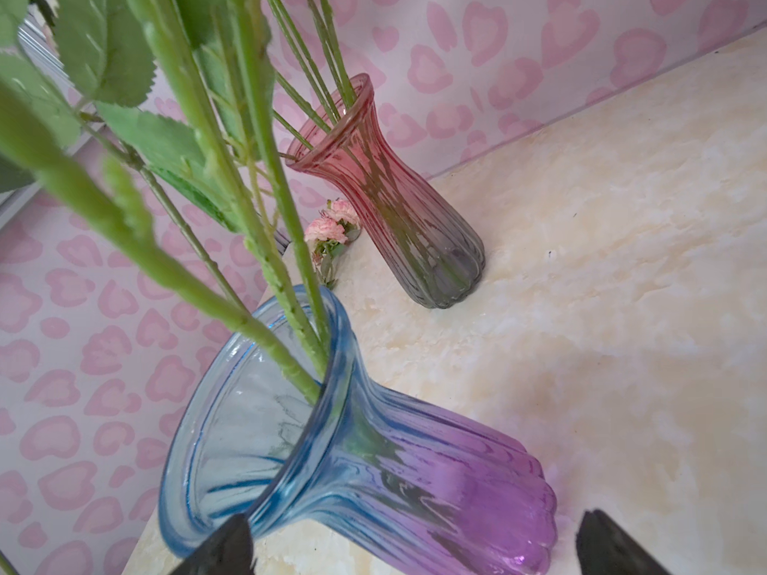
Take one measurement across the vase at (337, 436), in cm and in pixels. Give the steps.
Actual span ~ 21.3 cm
Edges: (185, 411), (542, 470)
Span in the image = sqrt((542 - 185)**2 + (470 - 411)**2) = 362 px
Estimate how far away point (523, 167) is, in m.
0.47
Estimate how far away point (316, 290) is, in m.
0.13
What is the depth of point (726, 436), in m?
0.22
